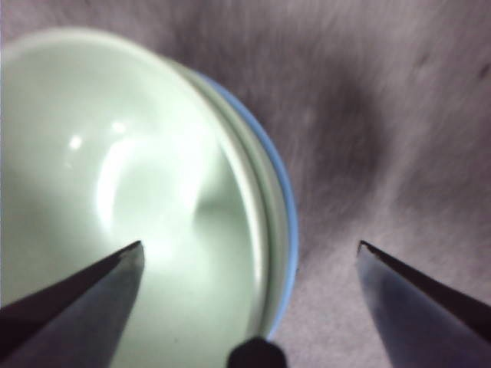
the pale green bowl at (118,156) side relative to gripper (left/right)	Left.
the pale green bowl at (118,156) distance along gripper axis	5.5 centimetres.
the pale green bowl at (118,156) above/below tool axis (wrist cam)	2.1 centimetres up.
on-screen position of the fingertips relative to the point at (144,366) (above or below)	Above.
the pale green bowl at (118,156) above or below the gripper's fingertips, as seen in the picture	Above.
